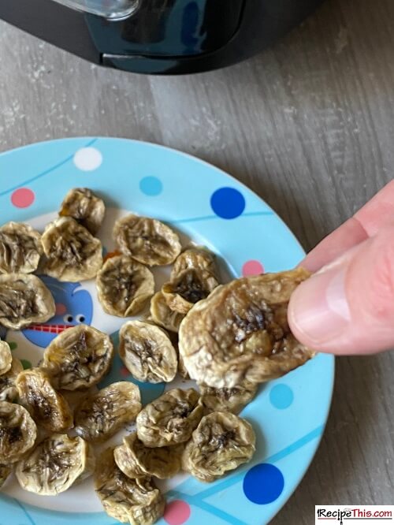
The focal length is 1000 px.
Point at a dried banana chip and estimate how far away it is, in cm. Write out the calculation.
Pixel: (243, 332)
Opposite edges: (188, 371), (308, 275)
Apparent span = sqrt((308 - 188)**2 + (371 - 275)**2) = 154 px
Real span ~ 3.3 cm
Depth = focal length * real span / apparent span = 1000 * 3.3 / 154 = 21.4 cm
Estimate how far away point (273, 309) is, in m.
0.22
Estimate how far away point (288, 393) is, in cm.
29.3
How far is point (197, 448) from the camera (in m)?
0.29
